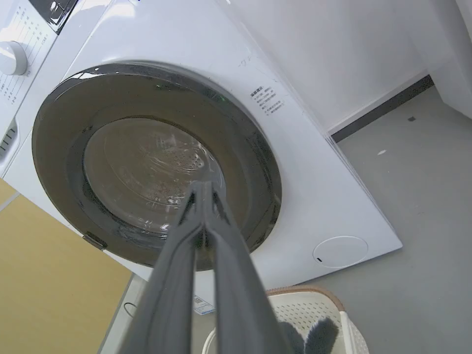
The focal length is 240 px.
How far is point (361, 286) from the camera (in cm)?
53.7
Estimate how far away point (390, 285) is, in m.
0.497
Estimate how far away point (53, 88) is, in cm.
42.2
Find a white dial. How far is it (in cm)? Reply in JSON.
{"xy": [10, 57], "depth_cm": 39.1}
